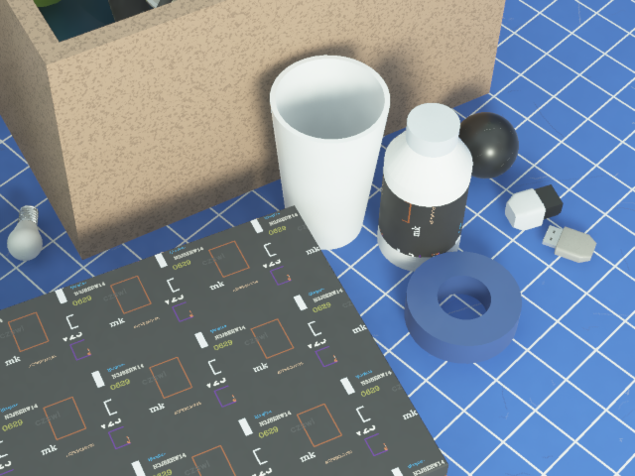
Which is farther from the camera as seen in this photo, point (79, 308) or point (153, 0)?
point (153, 0)

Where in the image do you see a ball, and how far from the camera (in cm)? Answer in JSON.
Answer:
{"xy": [489, 144], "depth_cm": 87.6}

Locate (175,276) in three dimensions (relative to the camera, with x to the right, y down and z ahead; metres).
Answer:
(-0.080, 0.022, 0.790)

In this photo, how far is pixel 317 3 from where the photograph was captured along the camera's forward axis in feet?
2.621

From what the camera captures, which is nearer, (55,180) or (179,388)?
(179,388)

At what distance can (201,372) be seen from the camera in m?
0.752

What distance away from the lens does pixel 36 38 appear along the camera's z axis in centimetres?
73.8

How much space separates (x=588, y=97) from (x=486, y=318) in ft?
0.706

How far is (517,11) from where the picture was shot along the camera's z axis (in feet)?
3.296

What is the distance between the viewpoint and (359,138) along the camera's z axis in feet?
2.555

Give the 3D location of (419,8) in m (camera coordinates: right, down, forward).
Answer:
(0.062, -0.139, 0.849)

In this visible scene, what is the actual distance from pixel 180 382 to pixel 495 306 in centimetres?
19.7

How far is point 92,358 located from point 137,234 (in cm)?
13.4

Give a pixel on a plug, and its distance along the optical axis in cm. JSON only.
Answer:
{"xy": [570, 243], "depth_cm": 86.9}

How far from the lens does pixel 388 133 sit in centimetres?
92.9

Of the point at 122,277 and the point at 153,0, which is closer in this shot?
the point at 122,277

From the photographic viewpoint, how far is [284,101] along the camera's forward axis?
819 millimetres

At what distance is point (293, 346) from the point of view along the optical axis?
2.503 ft

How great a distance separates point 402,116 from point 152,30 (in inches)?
9.04
